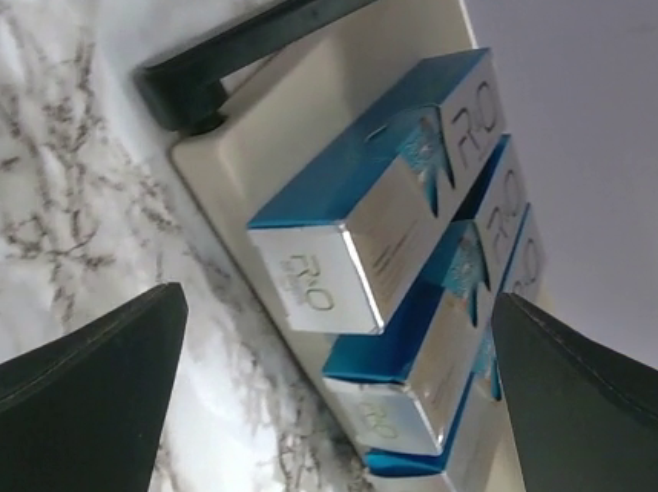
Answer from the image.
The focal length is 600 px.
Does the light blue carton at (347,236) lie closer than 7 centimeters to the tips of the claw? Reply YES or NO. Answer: YES
